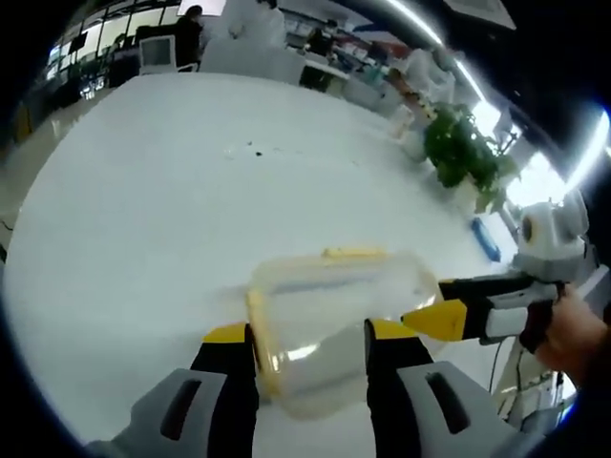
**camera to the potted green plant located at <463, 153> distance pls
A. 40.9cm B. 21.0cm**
A. 40.9cm

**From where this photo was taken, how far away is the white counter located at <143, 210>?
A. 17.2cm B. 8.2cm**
A. 17.2cm

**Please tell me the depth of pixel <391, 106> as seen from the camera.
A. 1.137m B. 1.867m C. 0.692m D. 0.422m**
A. 1.137m

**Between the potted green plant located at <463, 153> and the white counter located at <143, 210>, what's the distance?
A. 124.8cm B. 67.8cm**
B. 67.8cm

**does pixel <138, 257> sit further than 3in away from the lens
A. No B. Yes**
B. Yes

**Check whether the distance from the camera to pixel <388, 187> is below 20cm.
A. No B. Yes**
A. No

